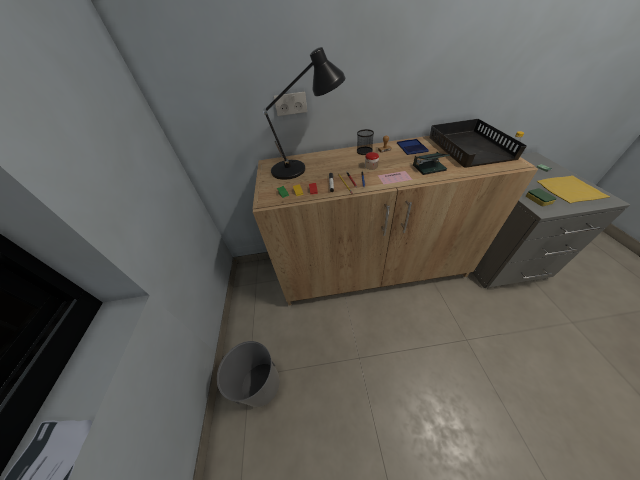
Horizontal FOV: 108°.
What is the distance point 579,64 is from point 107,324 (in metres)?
2.31

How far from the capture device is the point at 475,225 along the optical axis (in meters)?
1.17

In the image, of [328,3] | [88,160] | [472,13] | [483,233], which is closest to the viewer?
[88,160]

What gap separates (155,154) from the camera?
1020 mm

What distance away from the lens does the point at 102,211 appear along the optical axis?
716mm

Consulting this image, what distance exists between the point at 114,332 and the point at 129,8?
1.12 metres

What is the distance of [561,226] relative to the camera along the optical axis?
3.607ft

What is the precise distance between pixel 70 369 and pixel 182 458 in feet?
1.78

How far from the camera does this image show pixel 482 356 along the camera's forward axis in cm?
121.4

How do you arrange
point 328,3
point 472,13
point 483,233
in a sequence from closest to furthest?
point 328,3
point 472,13
point 483,233

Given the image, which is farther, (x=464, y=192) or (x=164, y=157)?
(x=164, y=157)

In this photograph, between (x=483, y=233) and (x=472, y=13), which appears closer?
(x=472, y=13)

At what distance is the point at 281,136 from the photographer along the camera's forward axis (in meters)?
1.19

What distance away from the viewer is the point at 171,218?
3.493 ft

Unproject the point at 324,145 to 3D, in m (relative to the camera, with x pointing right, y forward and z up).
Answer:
(0.024, 1.253, 0.509)

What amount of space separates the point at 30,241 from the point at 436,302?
1.76 metres

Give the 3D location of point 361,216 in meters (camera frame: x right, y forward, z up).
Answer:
(0.184, 1.029, 0.104)

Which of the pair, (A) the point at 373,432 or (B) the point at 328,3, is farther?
(A) the point at 373,432

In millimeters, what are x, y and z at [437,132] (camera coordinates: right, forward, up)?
(589, 1165, 539)

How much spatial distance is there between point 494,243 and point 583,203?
38.8 centimetres

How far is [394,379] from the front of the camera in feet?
3.86

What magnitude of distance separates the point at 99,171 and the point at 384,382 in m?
1.45

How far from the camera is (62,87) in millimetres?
650
